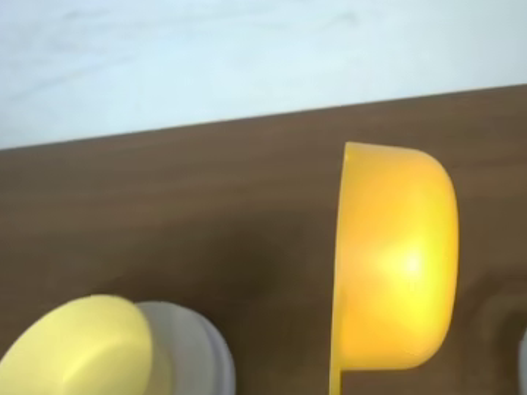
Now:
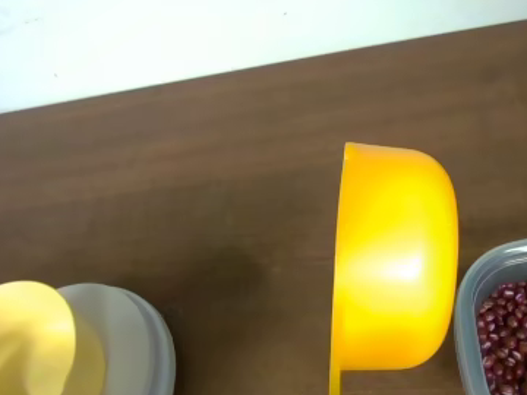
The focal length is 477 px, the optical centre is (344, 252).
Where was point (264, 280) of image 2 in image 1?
[323, 312]
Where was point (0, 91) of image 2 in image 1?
[88, 120]
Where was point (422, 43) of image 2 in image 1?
[484, 94]
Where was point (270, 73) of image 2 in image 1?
[336, 116]
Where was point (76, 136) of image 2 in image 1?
[152, 164]
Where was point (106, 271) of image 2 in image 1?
[172, 292]
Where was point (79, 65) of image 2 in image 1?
[162, 100]
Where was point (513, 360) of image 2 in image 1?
out of view
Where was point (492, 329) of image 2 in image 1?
out of view
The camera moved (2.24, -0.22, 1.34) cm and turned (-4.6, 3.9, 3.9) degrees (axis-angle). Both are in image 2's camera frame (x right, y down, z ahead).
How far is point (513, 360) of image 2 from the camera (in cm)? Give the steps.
In image 1: out of view, so can't triangulate
Depth ≈ 26.4 cm
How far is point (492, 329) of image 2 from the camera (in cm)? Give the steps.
In image 1: out of view, so can't triangulate
Depth ≈ 27.3 cm
